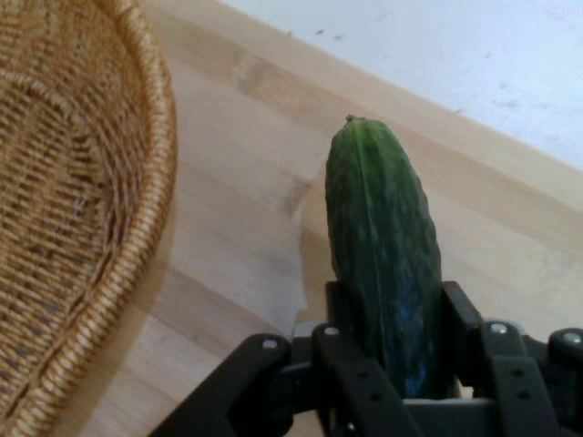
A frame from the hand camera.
**How far is the spot at pixel [452, 413] from me, looking through this camera?
(A) 10.7 cm (B) 22.0 cm (C) 5.2 cm**
(A) 10.7 cm

**Report the depth value at the spot at pixel [408, 331].
(A) 6.1 cm (B) 9.6 cm (C) 15.2 cm (D) 24.0 cm**
(C) 15.2 cm

**What's the depth of the spot at pixel [196, 240] in this frame?
(A) 26.6 cm (B) 44.3 cm**
(A) 26.6 cm

**Find the distance between the spot at pixel [134, 347] and the spot at pixel [196, 377].
(A) 5.4 cm (B) 3.2 cm**
(B) 3.2 cm

**How much distance separates the camera from the spot at pixel [196, 377]?
(A) 17.2 cm (B) 24.4 cm**
(B) 24.4 cm

